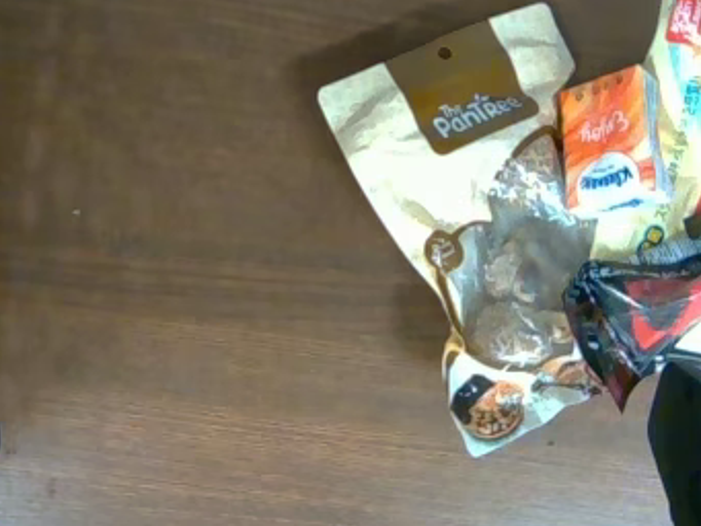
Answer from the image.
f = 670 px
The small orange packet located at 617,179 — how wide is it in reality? 47 mm.
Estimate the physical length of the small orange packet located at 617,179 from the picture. 74 mm.
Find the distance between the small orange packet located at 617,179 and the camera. 351 mm.
